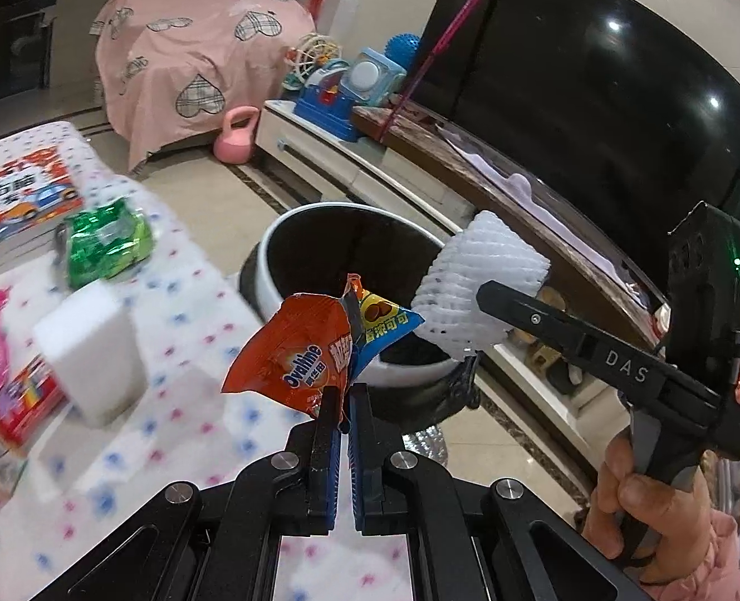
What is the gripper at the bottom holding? An orange Ovaltine wrapper
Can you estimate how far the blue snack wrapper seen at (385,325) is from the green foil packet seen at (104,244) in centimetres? Best guess: 22.6 cm.
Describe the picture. In a living room, a gripper holds a snack wrapper near a bin beside a table with a spotted cloth, while a second hand-held gripper holds white foam netting.
